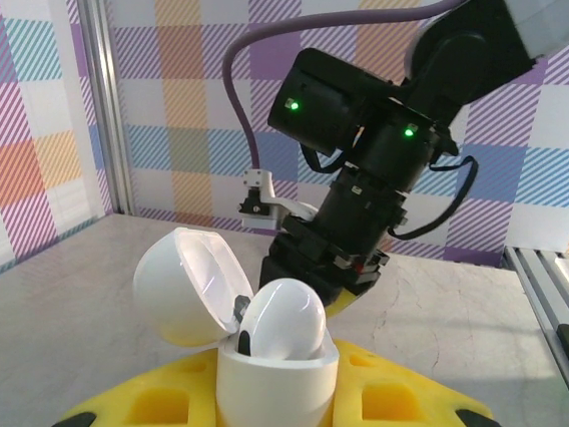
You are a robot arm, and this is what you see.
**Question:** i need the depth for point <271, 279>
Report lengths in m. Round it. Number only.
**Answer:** 0.30

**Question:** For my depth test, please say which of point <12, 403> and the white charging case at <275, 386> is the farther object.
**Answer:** point <12, 403>

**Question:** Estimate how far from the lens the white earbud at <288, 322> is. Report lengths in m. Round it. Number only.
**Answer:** 0.07

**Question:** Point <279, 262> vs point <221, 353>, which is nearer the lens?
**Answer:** point <221, 353>

